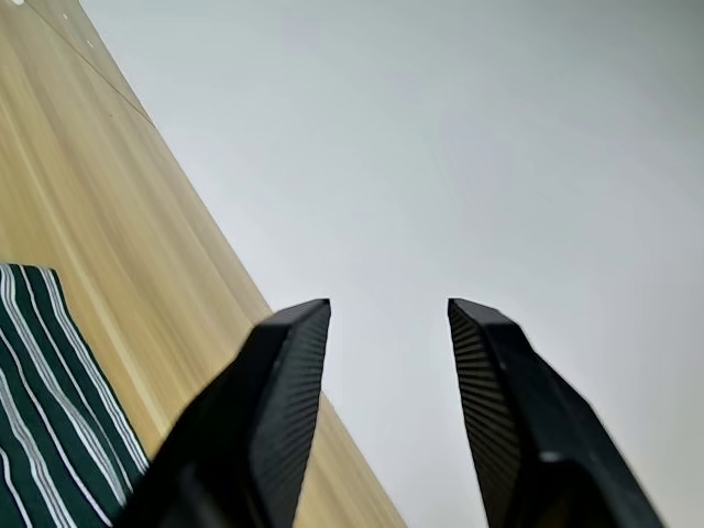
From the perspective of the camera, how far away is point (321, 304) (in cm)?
9.7

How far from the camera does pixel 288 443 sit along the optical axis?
7.1 centimetres

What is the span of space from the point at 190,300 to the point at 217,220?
242 millimetres

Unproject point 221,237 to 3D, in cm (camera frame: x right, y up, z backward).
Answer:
(-26.0, 8.6, -64.3)

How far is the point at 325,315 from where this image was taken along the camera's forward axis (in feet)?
0.32

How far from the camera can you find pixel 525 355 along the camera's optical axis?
66 millimetres

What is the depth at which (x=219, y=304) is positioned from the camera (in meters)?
0.51

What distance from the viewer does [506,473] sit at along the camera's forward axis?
0.202ft

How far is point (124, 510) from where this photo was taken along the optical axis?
1.91 inches

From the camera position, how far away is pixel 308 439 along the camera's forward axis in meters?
0.08

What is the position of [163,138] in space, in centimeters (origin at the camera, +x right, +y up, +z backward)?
(-38.1, 28.3, -65.9)

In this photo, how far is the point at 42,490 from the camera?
0.606 ft

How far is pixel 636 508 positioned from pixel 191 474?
64mm

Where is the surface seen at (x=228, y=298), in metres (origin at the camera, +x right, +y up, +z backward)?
(-0.208, -0.027, -0.540)

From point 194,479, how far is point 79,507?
0.23 meters
